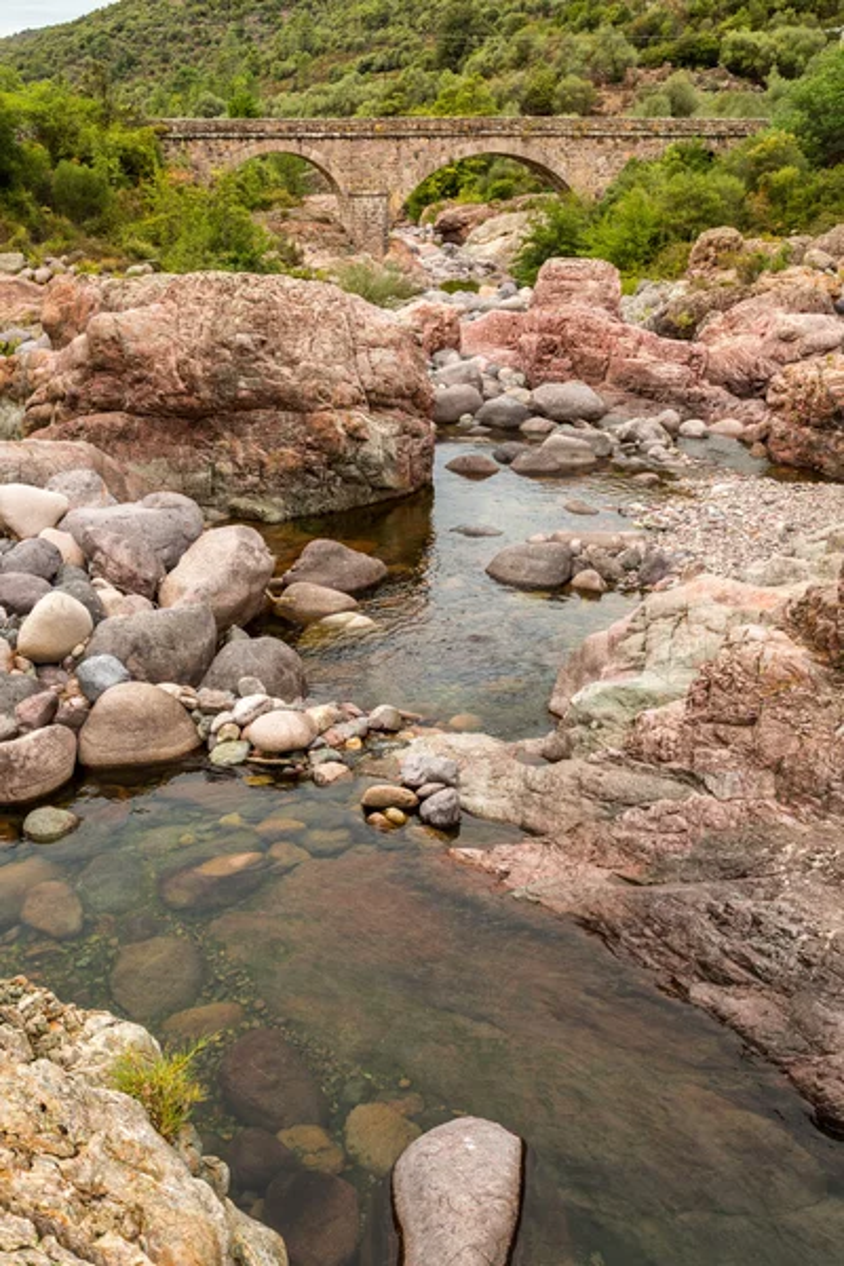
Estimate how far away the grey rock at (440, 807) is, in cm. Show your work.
Opposite edges: (446, 787), (446, 832)
Real span ≈ 32.0 cm
Span in pixels = 832 − 787 = 45 px
Focal length ≈ 1040 px
Depth = focal length × real span / span in pixels = 1040 × 32.0 / 45 = 739.6 cm
